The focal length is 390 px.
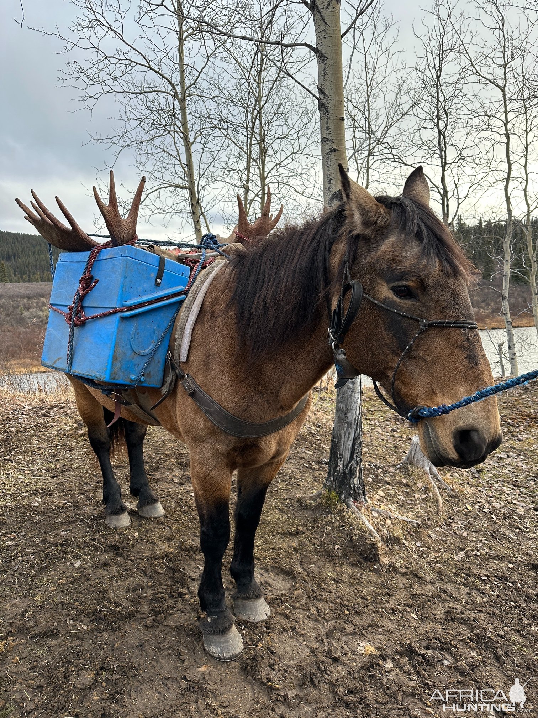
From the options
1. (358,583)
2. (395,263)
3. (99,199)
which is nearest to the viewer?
(395,263)

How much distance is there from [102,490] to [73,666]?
2072 millimetres

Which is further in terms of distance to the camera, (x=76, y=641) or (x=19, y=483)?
(x=19, y=483)

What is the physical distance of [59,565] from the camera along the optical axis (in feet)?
9.56

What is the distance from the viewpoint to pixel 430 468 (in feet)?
14.4

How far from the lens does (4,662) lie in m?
2.10

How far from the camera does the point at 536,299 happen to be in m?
12.6

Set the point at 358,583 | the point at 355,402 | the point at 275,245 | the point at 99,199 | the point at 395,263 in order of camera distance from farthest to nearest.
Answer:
the point at 355,402, the point at 358,583, the point at 99,199, the point at 275,245, the point at 395,263

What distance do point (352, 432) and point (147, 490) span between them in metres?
1.99

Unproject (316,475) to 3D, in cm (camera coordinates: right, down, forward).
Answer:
(53, 130, 434)

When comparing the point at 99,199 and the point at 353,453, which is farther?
the point at 353,453

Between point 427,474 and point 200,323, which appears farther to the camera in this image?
point 427,474

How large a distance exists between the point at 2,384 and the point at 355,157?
1141 cm

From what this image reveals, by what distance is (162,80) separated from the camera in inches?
299

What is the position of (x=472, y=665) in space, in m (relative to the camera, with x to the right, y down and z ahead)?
(1.11, 1.67, 2.12)

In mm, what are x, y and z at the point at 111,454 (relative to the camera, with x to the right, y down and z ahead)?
(-1579, 952, 3900)

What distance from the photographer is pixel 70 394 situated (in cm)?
793

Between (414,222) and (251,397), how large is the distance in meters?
1.07

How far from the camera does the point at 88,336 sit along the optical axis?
96.0 inches

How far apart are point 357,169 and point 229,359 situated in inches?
435

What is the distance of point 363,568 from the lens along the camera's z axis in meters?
2.89

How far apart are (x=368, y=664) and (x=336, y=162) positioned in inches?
134

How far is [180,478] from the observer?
4.37 metres
